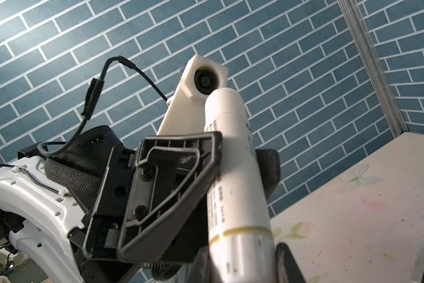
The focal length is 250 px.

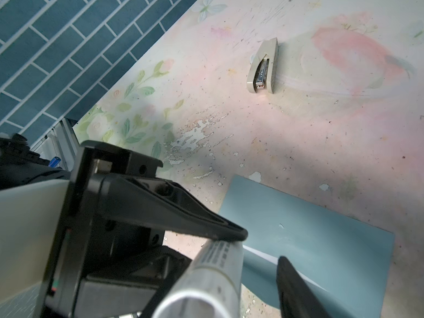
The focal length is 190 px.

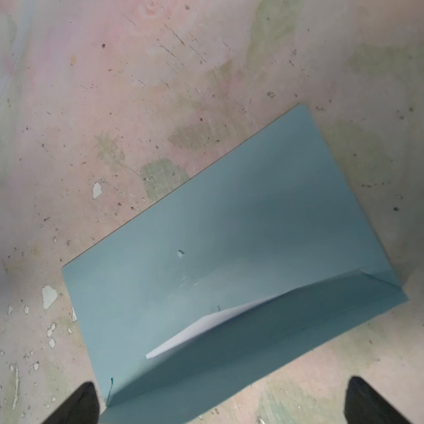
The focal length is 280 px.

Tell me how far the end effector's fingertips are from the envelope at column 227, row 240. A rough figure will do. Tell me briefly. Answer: About 10 centimeters.
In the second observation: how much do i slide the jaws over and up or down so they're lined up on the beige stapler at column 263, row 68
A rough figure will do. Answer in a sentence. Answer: That's 7 centimeters right and 8 centimeters up.
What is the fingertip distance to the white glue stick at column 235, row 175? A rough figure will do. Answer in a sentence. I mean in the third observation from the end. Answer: It measures 3 centimeters.
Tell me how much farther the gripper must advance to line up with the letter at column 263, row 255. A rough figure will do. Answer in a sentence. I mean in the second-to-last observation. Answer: That'd be 11 centimeters.
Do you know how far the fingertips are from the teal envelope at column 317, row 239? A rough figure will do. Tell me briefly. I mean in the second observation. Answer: 20 centimeters in a straight line.
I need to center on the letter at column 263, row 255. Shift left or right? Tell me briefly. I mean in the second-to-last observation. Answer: Right!
